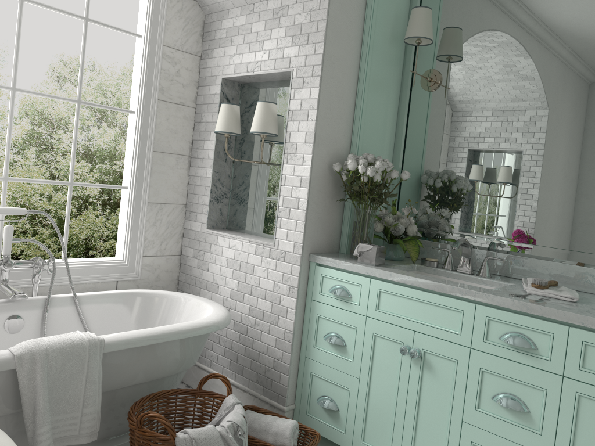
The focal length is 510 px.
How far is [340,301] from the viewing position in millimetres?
2957

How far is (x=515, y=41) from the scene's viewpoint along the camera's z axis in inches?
121

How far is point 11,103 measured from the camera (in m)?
2.97

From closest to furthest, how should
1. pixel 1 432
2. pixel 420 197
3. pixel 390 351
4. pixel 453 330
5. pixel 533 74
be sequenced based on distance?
pixel 1 432 → pixel 453 330 → pixel 390 351 → pixel 533 74 → pixel 420 197

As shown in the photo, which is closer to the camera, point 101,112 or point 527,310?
point 527,310

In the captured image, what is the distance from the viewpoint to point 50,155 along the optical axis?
8.06 meters

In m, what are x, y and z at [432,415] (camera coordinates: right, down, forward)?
(0.67, 1.06, 2.55)

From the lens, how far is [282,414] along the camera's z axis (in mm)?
3127

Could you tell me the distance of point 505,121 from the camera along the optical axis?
309 centimetres

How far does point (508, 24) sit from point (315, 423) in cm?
265

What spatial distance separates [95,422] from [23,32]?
7.11 m

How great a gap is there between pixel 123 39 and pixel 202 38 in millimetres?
5602

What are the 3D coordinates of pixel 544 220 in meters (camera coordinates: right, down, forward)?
(1.40, 0.11, 2.91)

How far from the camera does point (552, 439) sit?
7.12ft

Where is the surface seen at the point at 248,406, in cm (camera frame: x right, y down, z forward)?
(-28, 118, 296)

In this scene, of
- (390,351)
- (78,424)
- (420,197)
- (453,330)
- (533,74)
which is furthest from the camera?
(420,197)

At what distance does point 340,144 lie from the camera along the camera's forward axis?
3.25m

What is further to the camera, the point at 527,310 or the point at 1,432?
the point at 527,310

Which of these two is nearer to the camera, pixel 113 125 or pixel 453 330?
pixel 453 330

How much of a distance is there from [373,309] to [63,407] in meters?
1.57

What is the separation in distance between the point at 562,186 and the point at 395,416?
1548 mm

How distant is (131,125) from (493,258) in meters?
2.50

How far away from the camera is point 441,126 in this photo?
133 inches
